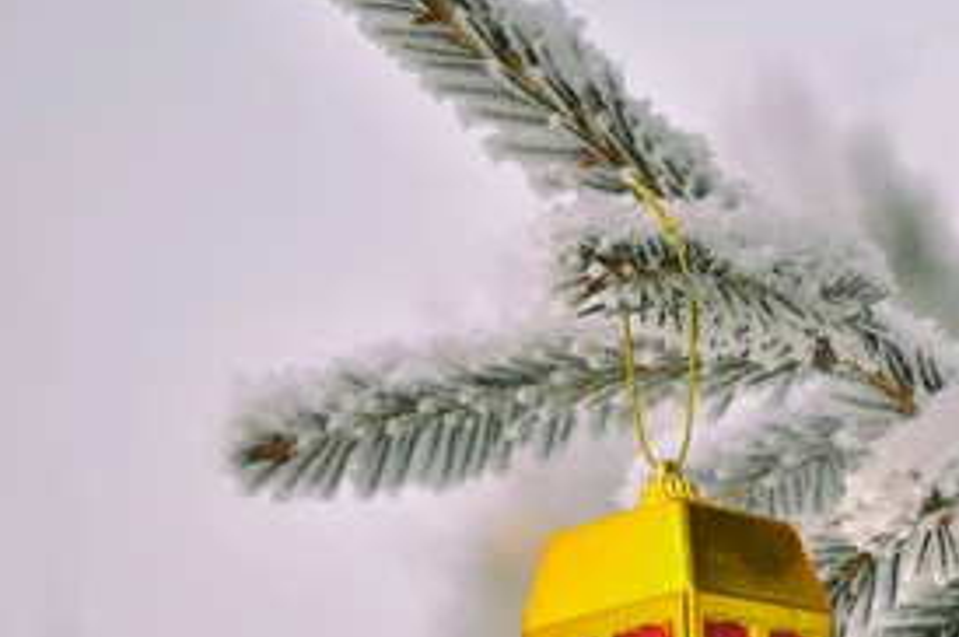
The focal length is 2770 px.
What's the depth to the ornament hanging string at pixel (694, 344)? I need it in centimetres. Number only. 43.2
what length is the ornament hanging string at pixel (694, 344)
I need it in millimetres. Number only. 49
